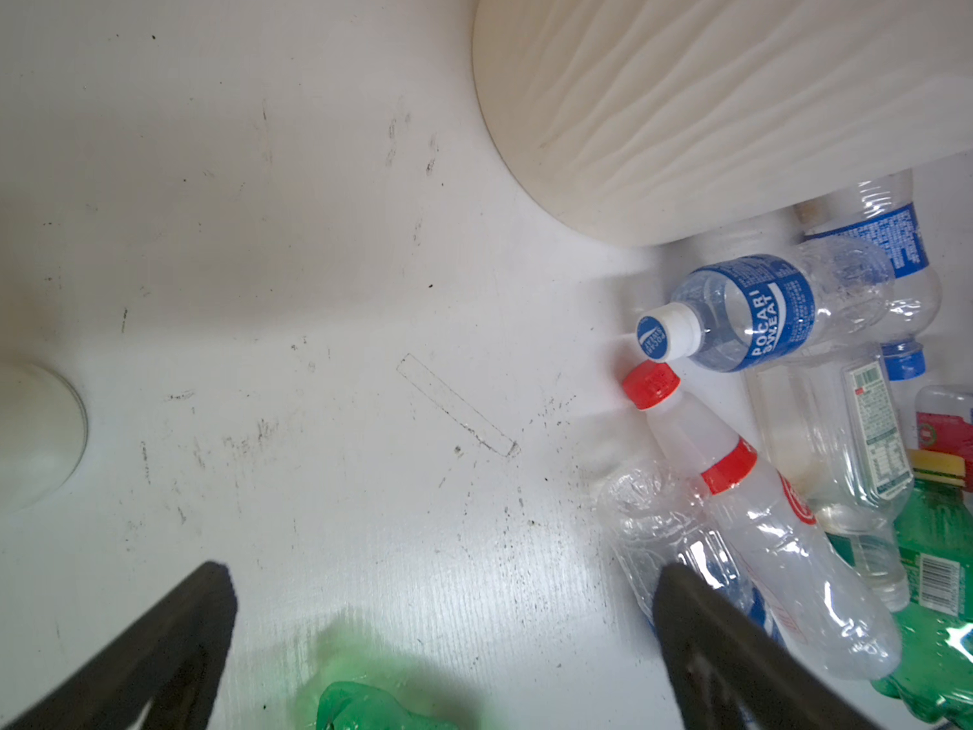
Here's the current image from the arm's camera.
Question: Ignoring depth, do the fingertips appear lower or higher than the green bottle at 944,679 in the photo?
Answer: higher

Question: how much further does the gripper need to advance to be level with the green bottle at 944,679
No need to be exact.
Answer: about 9 centimeters

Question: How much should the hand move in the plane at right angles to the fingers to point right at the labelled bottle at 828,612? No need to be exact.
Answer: right by 21 centimeters / down by 15 centimeters

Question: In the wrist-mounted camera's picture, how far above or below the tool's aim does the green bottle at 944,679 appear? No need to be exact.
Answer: down by 21 centimeters

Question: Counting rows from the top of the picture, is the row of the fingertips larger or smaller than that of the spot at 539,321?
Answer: larger

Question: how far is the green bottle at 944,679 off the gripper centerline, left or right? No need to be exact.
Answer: right by 32 centimeters

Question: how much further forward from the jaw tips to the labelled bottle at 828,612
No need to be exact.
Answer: about 9 centimeters

